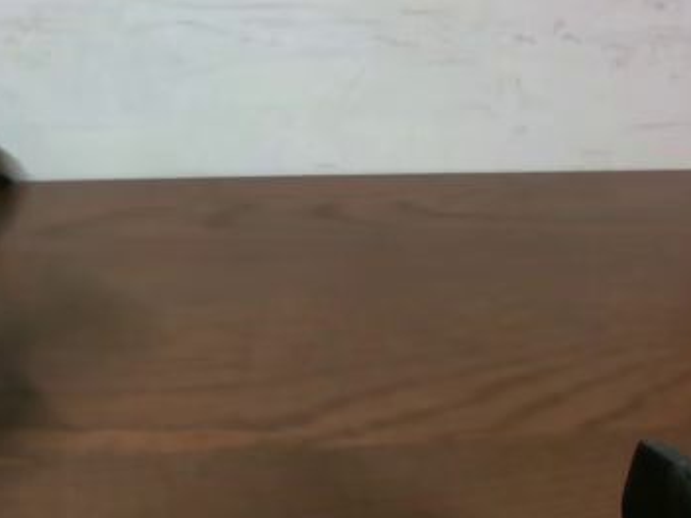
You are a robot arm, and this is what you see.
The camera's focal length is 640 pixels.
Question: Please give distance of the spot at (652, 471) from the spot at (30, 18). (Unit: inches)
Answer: Roughly 22.4 inches.

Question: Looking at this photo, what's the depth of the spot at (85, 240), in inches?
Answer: Roughly 19.1 inches.

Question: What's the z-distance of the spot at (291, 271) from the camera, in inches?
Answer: Roughly 18.4 inches.

